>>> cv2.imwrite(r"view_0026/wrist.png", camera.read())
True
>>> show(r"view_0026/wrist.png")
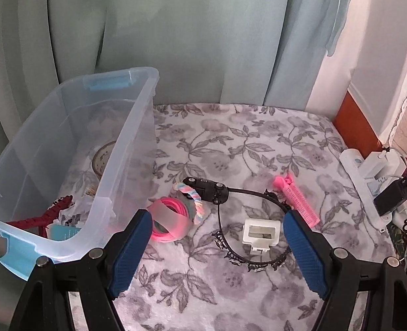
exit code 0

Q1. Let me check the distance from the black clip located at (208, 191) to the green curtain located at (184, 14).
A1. Looks like 319 mm.

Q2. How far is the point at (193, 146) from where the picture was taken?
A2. Maybe 409 mm.

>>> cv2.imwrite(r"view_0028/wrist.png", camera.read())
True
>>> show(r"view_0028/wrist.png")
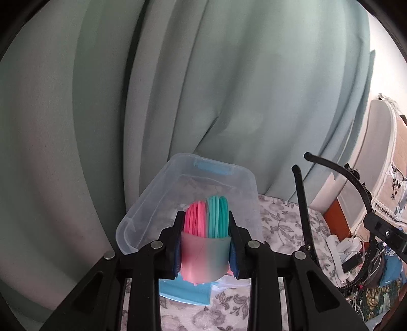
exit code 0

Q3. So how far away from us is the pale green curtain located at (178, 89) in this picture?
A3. Depth: 325 mm.

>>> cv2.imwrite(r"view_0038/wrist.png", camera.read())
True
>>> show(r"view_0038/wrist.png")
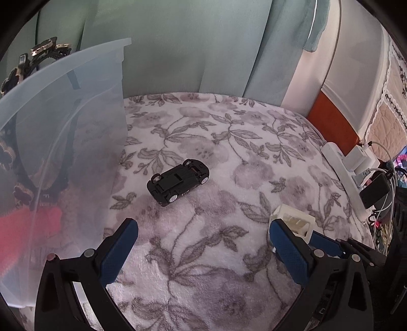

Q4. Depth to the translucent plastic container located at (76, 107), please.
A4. It's roughly 79 mm from the lens.

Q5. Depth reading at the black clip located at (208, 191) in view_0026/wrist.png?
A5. About 317 mm from the camera.

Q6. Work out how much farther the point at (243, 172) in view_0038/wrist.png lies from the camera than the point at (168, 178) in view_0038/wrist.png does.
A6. 48 mm more distance.

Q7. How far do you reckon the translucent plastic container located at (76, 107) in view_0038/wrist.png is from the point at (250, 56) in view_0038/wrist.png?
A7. It's about 325 mm.

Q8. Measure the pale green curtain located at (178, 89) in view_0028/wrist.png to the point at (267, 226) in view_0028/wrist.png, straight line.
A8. Looks like 471 mm.

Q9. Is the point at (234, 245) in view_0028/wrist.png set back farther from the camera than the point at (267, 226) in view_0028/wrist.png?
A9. No.

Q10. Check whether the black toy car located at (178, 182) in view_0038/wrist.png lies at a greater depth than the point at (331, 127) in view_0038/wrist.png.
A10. No.

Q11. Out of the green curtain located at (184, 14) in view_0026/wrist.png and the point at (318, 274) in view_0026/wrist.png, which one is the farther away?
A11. Farther: the green curtain located at (184, 14) in view_0026/wrist.png

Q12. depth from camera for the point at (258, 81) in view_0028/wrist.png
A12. I'd estimate 326 mm.

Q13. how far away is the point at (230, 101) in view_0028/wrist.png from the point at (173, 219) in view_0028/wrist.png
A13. Somewhere around 358 mm.

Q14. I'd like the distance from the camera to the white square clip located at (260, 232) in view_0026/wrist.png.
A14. 264 mm or so.

